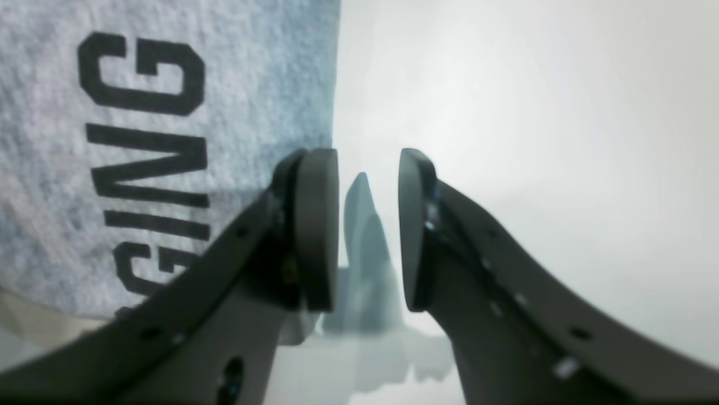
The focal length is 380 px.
Check which of the spot at <117, 86> and pixel <358, 255> is farther from the camera. Answer in a sentence.
The more distant is pixel <358, 255>.

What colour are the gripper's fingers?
The gripper's fingers are black.

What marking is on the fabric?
The fabric has large, dark block letters printed on it, including "ING".

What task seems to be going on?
The gripper seems to be handling a piece of fabric, perhaps to move or fold it.

Between the spot at <117, 86> and pixel <478, 123>, how far is it? Roughly is fine. Tell me briefly.
Looks like 0.11 m.

